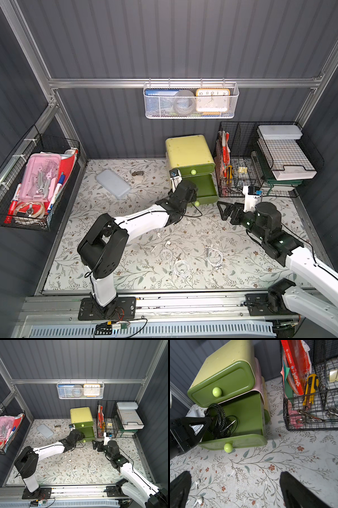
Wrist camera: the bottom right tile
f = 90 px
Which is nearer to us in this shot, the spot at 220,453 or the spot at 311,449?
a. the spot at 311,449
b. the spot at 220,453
a
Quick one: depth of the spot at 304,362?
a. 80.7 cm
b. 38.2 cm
b
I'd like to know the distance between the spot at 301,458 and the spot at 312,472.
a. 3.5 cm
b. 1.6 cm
a
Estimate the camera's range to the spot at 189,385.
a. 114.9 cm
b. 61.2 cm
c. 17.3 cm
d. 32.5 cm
b
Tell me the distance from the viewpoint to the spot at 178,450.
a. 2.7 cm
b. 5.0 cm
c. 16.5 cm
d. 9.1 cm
c
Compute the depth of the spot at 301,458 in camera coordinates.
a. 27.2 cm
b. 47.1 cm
a
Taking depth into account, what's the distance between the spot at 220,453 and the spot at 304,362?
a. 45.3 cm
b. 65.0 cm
a
